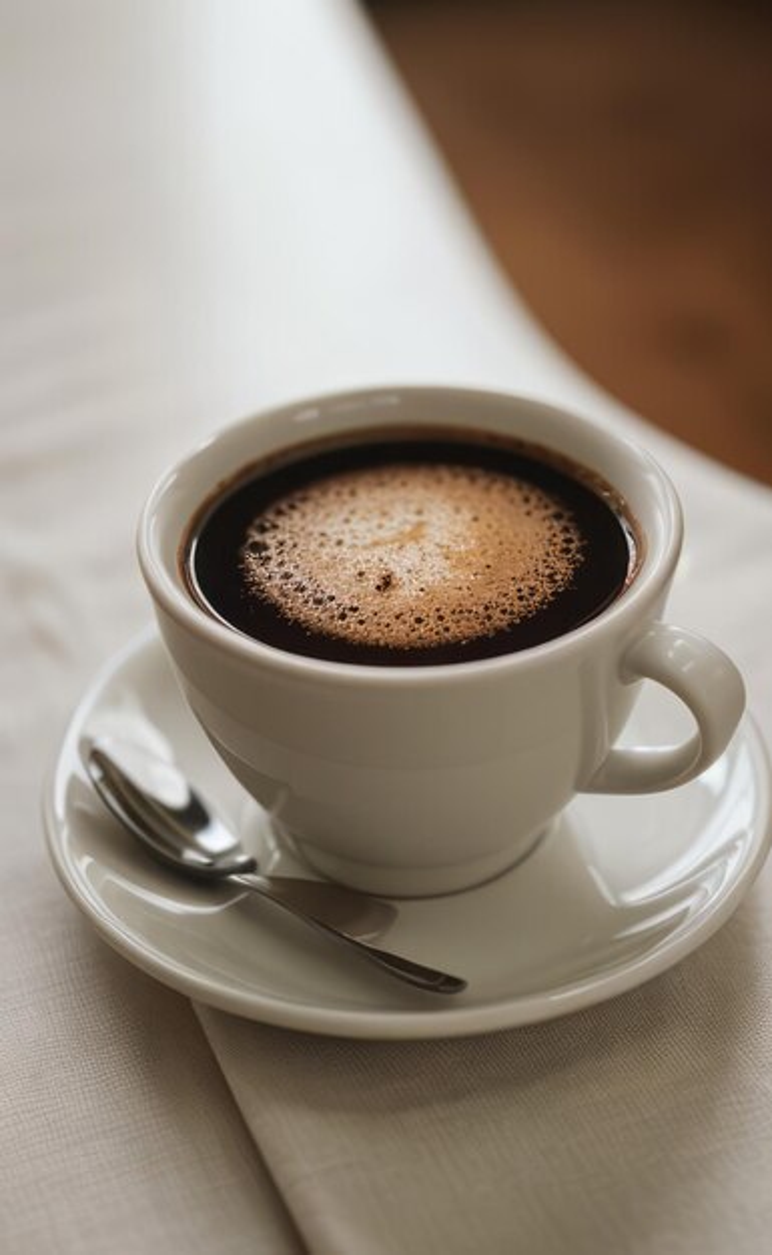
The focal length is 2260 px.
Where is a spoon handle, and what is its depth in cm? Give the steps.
Pixel: (357, 943)
Opposite edges: (231, 877), (458, 993)
Size in pixels = sqrt((458 - 231)**2 + (993 - 877)**2) = 255 px
True size ~ 4.4 cm
Distance from the camera = focal length * true size / size in pixels = 2260 * 4.4 / 255 = 39.0 cm
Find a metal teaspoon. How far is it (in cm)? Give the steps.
Pixel: (225, 859)
Opposite edges: (85, 758), (458, 991)
Size in pixels = sqrt((458 - 85)**2 + (991 - 758)**2) = 440 px
True size ~ 8.3 cm
Distance from the camera = focal length * true size / size in pixels = 2260 * 8.3 / 440 = 42.6 cm
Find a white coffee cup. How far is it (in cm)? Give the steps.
Pixel: (440, 724)
Opposite edges: (163, 634), (740, 712)
Size in pixels = sqrt((740 - 163)**2 + (712 - 634)**2) = 582 px
True size ~ 10.3 cm
Distance from the camera = focal length * true size / size in pixels = 2260 * 10.3 / 582 = 40.0 cm
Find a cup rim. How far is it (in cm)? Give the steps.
Pixel: (398, 672)
Opposite edges: (141, 568), (678, 544)
Size in pixels = sqrt((678 - 141)**2 + (568 - 544)**2) = 538 px
True size ~ 9.4 cm
Distance from the camera = focal length * true size / size in pixels = 2260 * 9.4 / 538 = 39.5 cm
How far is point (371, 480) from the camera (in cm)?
46.8
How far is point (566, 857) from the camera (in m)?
0.428
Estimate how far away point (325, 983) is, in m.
0.396
